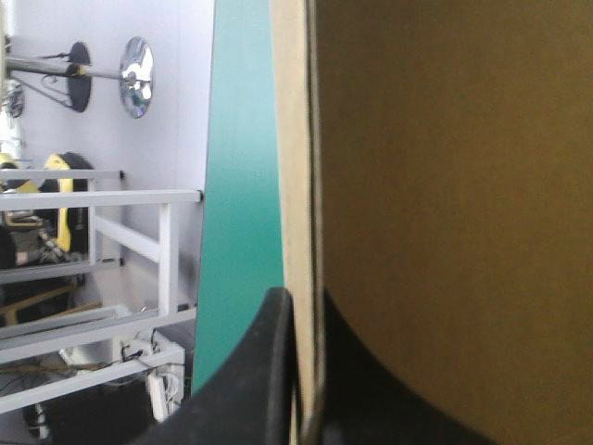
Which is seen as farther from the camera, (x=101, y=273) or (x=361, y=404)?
(x=101, y=273)

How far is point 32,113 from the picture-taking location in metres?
4.020

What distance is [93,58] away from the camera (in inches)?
120.05

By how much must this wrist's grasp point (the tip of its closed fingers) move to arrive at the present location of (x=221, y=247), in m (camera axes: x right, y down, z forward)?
(-0.081, 0.022, 0.392)

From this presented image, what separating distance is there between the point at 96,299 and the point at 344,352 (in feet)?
10.871

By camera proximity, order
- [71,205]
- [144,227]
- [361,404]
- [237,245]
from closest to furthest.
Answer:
[361,404] → [237,245] → [71,205] → [144,227]

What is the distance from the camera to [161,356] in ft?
6.639

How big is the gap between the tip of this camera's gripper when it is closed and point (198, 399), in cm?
5.2

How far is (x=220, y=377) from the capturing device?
0.077 metres

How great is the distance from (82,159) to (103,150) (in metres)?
0.319

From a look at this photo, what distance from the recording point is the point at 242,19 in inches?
18.42

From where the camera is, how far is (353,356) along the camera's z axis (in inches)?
3.25

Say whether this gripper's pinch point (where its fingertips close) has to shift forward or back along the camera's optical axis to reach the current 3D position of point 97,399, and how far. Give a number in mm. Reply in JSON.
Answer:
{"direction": "forward", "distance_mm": 1884}

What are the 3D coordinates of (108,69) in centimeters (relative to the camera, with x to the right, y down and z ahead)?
(-114.7, -81.5, 288.3)

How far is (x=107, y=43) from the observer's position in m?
2.886

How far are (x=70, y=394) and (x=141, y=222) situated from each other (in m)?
0.875

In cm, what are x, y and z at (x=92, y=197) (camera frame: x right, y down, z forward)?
(-76.9, -1.0, 176.9)

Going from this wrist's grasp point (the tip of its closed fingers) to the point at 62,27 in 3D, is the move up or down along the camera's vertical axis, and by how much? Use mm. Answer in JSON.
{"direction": "up", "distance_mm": 1312}

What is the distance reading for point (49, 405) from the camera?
1.899 meters

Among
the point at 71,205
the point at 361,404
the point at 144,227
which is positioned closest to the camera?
the point at 361,404

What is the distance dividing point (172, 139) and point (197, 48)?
1.555ft

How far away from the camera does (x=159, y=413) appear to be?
6.640 feet

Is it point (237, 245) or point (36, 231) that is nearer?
point (237, 245)

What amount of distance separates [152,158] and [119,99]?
1.774 ft

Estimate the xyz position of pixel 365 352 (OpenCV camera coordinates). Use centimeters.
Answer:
(1.3, 2.8, 8.4)

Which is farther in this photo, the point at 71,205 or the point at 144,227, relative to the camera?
the point at 144,227

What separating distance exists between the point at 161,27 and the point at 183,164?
0.745 metres
